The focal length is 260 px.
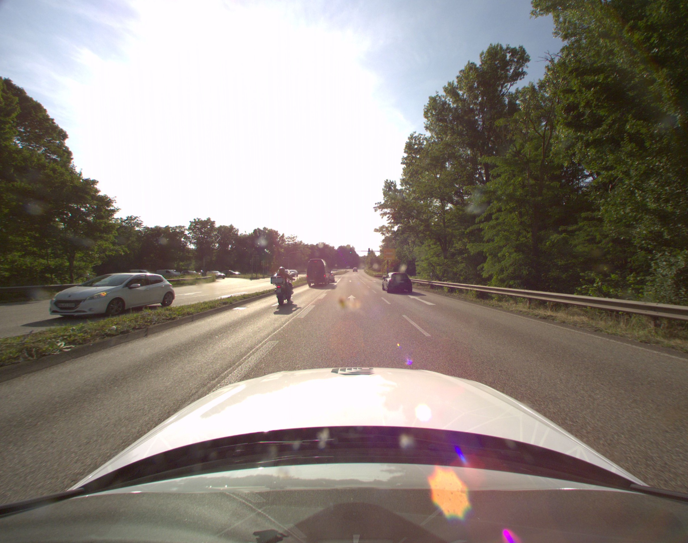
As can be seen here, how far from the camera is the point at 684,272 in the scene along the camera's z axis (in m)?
6.67

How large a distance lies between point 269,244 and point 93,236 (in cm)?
5804

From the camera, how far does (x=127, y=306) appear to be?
30.2ft

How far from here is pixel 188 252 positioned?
7063cm

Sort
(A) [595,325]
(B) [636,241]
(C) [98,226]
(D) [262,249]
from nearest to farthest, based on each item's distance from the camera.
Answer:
(A) [595,325] → (B) [636,241] → (C) [98,226] → (D) [262,249]

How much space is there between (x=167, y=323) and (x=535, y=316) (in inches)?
442

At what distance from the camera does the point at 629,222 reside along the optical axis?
7.78 metres

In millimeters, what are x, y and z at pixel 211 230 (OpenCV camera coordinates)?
(-37142, -10545, 69753)

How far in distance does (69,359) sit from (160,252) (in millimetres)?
75778

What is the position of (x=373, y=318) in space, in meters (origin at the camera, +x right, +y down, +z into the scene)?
(0.80, 1.56, 8.45)

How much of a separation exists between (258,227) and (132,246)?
34.6 metres

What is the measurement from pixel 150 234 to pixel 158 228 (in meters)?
4.00

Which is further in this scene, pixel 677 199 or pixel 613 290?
pixel 613 290

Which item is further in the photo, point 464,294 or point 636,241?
point 464,294

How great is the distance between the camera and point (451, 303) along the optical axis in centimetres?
1187

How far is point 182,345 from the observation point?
5.54 metres

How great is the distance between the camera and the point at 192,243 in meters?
66.4

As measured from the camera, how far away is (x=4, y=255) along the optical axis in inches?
841

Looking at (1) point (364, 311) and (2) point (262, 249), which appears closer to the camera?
(1) point (364, 311)

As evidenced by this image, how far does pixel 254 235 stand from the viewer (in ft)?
251

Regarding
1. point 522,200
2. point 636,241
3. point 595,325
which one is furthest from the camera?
point 522,200

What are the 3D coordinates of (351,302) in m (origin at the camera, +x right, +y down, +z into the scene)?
(0.14, 1.59, 12.83)

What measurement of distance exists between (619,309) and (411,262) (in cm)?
6540
